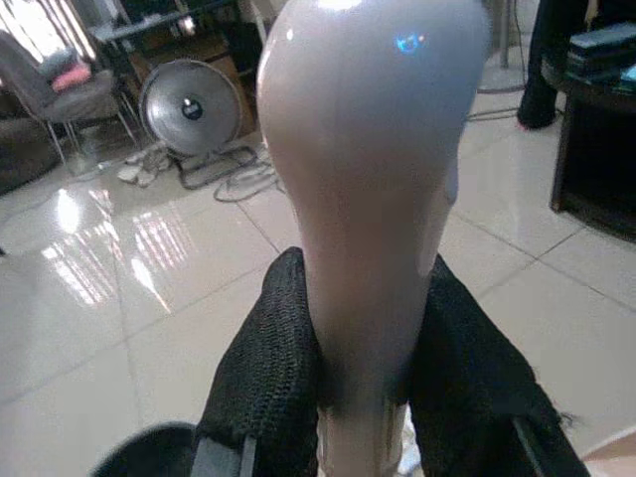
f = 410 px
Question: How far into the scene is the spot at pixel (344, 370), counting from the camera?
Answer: 67 millimeters.

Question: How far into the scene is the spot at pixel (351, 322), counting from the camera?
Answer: 63 millimeters.

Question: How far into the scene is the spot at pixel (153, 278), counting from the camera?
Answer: 1342 millimeters.

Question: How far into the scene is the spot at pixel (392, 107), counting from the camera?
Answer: 66 millimeters.

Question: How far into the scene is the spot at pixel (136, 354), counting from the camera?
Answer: 1092 millimeters.

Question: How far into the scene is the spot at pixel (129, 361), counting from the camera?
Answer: 1078 millimeters.

